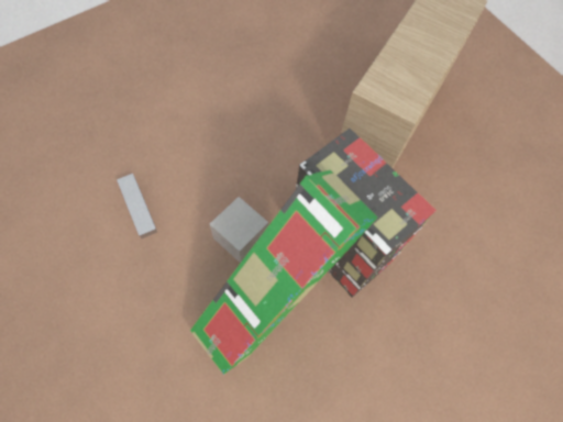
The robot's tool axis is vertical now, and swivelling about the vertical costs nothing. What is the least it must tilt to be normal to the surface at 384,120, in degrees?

90

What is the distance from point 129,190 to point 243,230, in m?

0.123

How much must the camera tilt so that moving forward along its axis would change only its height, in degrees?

24

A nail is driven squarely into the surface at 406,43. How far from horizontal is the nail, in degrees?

90

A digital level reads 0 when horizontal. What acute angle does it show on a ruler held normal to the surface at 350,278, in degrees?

0

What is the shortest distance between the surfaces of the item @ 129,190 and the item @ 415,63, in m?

0.188

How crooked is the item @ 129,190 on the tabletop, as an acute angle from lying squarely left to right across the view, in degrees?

64

